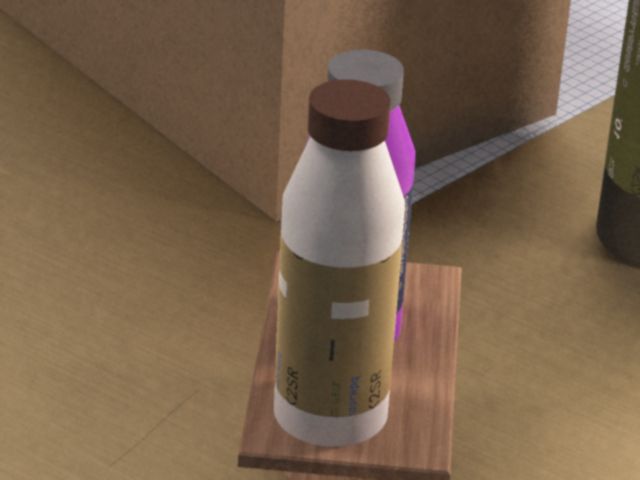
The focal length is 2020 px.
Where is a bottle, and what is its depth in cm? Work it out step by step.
Position in the image: (339, 271)
Edges: (280, 258), (399, 267)
Size in the image = sqrt((399 - 280)**2 + (267 - 258)**2) = 119 px
True size ~ 4.6 cm
Depth = focal length * true size / size in the image = 2020 * 4.6 / 119 = 78.1 cm
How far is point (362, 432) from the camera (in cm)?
80.0
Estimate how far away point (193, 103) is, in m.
1.080
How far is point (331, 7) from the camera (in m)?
1.000
